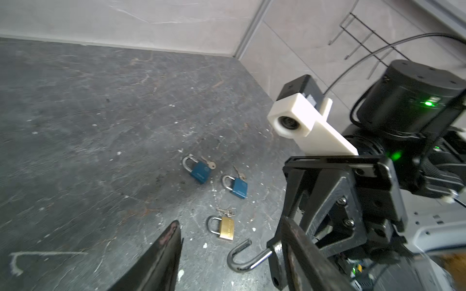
Find the distance between the brass padlock near column 226, row 229 and the camera. A rough figure will do. -> 0.31 metres.
how far left or right do the fingers have to go to be in line with the brass padlock near column 226, row 229
A rough figure will do. -> Left by 0.01 metres.
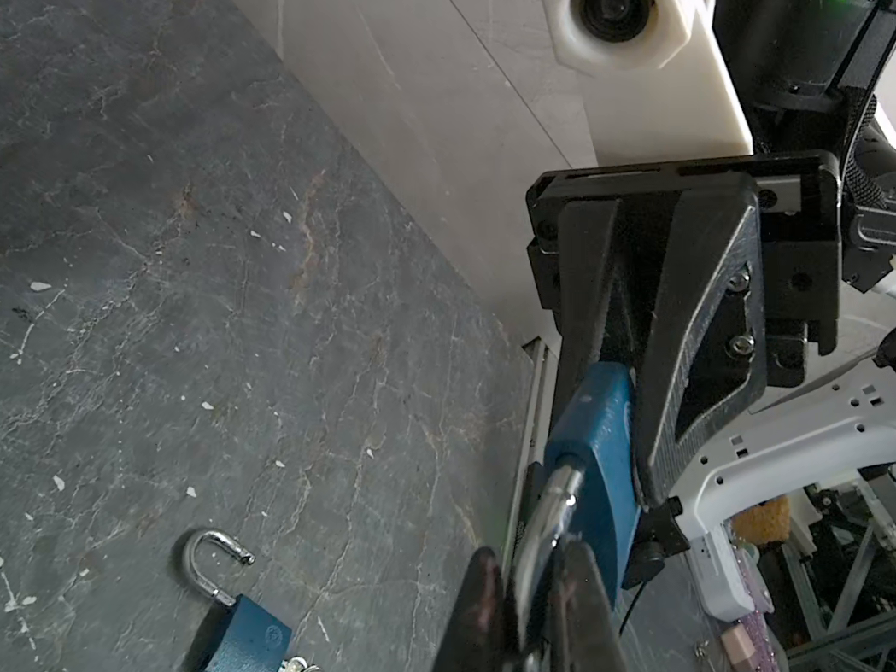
Find the distance between the shackle near column 555, row 514 and the camera. A rough figure will do. -> 0.10 metres.
